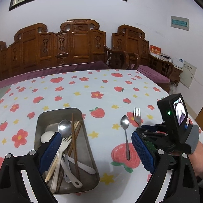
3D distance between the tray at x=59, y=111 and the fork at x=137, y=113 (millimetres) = 251
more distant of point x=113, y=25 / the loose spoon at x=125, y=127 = point x=113, y=25
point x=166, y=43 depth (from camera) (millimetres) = 1389
